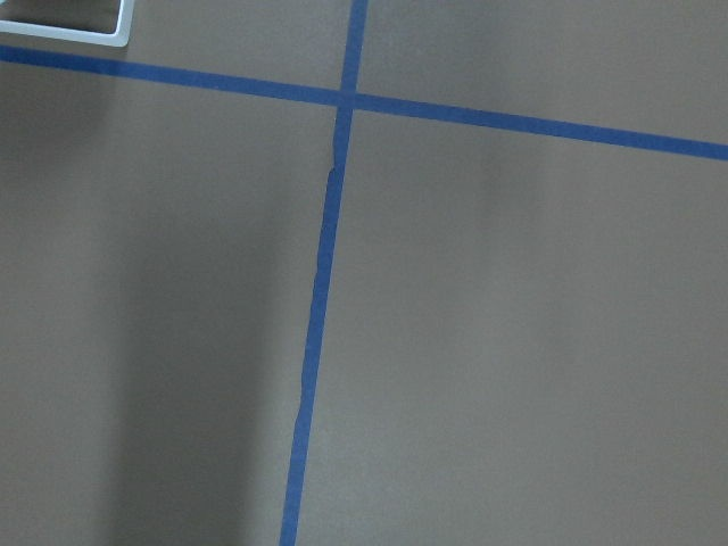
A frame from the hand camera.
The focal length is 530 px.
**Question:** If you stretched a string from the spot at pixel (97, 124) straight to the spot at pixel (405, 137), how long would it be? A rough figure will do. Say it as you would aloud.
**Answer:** one hundred ninety-one millimetres

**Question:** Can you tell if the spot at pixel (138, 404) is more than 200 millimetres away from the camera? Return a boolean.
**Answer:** true

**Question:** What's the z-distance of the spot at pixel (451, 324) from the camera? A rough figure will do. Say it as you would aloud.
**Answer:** three hundred thirty-two millimetres

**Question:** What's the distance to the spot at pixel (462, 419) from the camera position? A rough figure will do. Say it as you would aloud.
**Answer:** three hundred thirty-three millimetres

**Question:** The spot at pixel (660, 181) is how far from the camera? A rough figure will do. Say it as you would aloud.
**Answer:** three hundred thirty-four millimetres

